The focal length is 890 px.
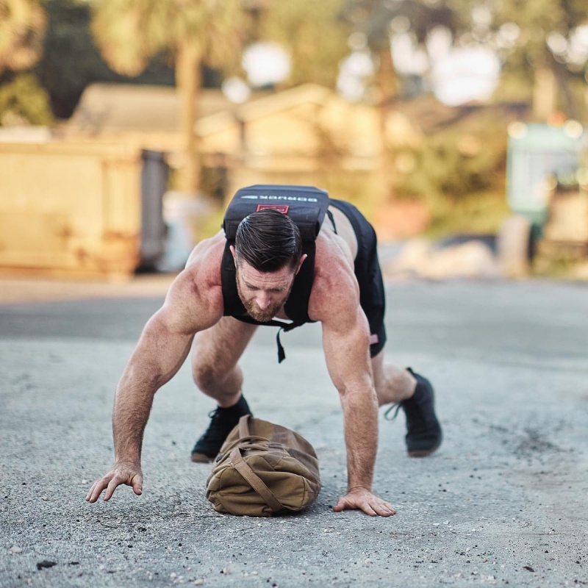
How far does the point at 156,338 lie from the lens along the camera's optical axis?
137 inches

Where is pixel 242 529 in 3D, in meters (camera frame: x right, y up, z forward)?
(-0.19, -0.88, 3.32)

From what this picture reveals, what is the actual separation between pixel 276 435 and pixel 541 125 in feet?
55.0

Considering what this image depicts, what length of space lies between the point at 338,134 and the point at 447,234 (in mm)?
6824

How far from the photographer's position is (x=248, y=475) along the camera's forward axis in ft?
11.3

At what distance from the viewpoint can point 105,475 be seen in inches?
134

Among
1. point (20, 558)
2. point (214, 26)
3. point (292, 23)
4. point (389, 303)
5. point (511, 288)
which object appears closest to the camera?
point (20, 558)

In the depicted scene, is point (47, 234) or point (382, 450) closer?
point (382, 450)

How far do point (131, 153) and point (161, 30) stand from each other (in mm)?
10989

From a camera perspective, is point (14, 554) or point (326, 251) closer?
point (14, 554)

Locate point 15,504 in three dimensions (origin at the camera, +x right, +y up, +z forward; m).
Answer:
(-1.10, -0.83, 3.49)

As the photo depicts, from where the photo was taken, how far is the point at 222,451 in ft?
12.5

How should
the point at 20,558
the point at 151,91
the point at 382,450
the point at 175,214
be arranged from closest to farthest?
the point at 20,558 < the point at 382,450 < the point at 175,214 < the point at 151,91

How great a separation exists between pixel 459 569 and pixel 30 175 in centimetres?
1038

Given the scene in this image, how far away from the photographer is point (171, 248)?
14562mm

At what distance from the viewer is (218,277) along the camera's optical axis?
3.46 meters

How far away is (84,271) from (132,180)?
1411 mm

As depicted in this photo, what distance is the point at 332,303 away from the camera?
136 inches

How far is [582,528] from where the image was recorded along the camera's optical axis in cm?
343

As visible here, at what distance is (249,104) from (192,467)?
32.3 m

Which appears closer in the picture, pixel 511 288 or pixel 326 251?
pixel 326 251

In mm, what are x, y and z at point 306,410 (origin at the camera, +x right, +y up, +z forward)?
(79, -711, 5422)

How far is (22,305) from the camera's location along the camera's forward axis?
959 cm
